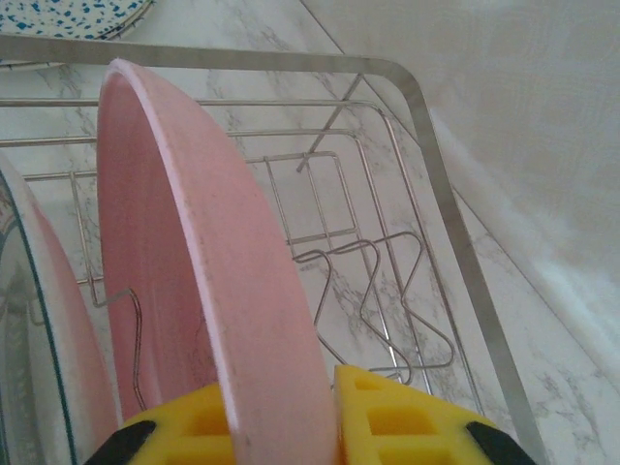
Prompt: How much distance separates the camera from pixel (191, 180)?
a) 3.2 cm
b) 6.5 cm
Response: b) 6.5 cm

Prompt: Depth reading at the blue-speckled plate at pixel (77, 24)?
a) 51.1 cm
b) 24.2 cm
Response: b) 24.2 cm

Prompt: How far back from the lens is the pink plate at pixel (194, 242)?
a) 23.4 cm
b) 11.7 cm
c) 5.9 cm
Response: c) 5.9 cm

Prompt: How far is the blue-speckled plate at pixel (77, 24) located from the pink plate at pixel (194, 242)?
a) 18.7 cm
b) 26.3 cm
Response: b) 26.3 cm

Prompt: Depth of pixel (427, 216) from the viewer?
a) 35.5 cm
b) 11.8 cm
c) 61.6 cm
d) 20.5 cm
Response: a) 35.5 cm

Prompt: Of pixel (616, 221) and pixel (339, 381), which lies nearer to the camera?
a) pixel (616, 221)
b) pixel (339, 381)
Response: b) pixel (339, 381)

